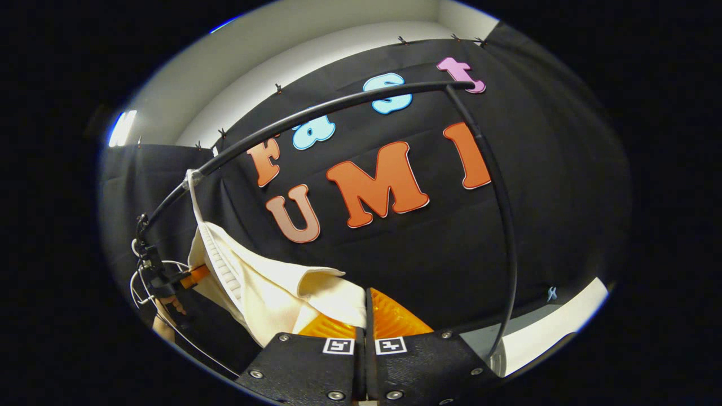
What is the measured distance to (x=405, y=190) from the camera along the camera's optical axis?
0.732m

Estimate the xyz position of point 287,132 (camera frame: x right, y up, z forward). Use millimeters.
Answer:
(-394, 458, 834)

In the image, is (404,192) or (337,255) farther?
(337,255)

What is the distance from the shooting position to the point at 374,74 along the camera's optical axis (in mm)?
658

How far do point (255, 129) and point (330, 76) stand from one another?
1.894 feet

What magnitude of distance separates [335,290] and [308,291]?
0.84 inches

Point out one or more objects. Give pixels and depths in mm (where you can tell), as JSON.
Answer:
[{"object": "rail", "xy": [338, 107], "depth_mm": 196}, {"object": "hanger hook", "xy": [194, 194]}, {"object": "upright post", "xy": [506, 225], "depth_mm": 223}]

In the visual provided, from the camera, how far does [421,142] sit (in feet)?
2.212

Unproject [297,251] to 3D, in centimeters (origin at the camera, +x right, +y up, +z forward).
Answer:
(-36.9, -28.8, 96.8)

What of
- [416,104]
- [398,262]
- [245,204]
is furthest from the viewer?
[245,204]

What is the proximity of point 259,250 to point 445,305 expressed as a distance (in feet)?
4.018

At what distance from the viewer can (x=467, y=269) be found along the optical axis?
2.394ft

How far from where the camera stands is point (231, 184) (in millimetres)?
1000

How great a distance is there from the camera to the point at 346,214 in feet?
2.721

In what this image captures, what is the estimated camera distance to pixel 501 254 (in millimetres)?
668

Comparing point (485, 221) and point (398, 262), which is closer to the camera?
point (485, 221)

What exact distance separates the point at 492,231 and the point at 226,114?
1.940 meters

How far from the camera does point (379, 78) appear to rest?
0.650 meters
